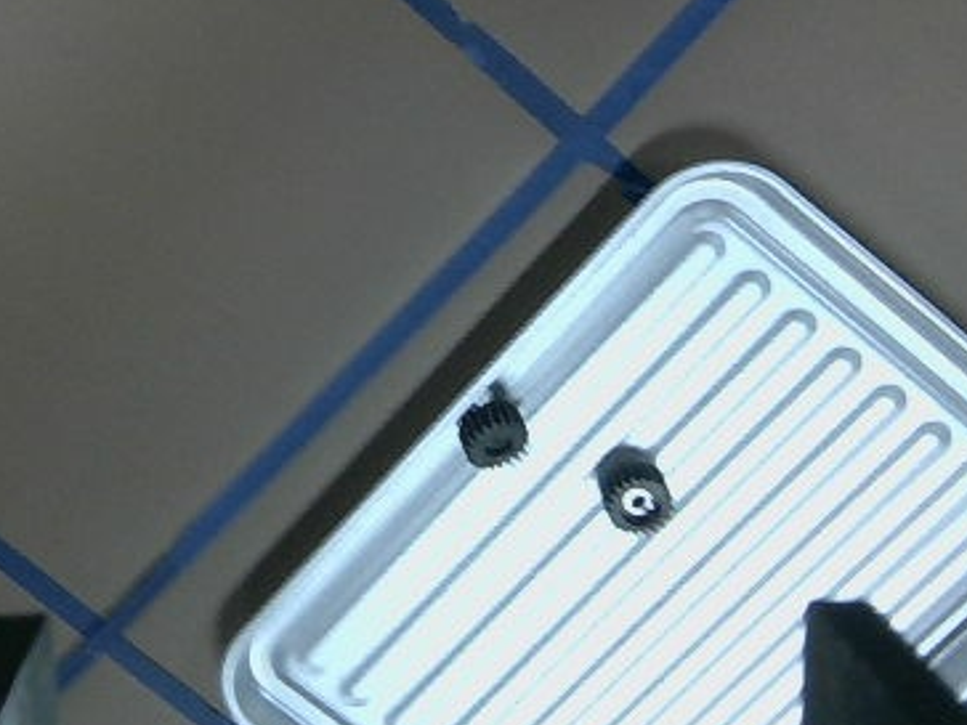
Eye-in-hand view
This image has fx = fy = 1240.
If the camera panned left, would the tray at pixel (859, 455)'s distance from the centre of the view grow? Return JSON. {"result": "yes"}
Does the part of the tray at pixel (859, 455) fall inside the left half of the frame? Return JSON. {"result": "no"}
